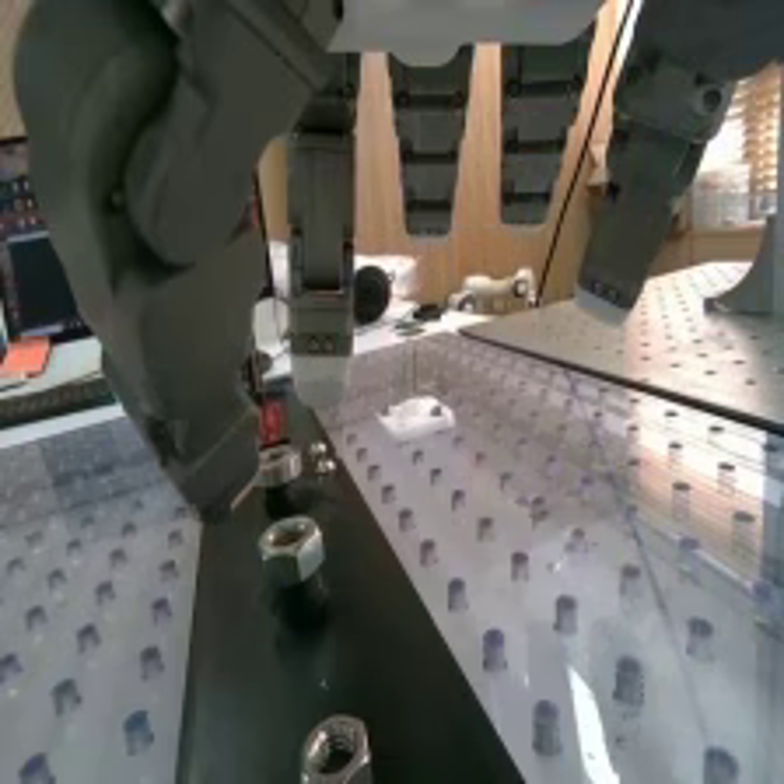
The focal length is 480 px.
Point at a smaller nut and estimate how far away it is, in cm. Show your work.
Location: (337, 754)
Edge pixels: (302, 749), (369, 749)
Span in pixels = 369 - 302 = 67 px
Actual span ≈ 1.3 cm
Distance = focal length × actual span / span in pixels = 480 × 1.3 / 67 = 9.3 cm
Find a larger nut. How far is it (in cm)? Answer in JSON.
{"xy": [292, 551], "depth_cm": 14.3}
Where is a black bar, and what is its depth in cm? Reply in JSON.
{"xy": [243, 673], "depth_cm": 13.3}
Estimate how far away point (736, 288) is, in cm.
40.3
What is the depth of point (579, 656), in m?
0.13
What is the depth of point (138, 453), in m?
0.34
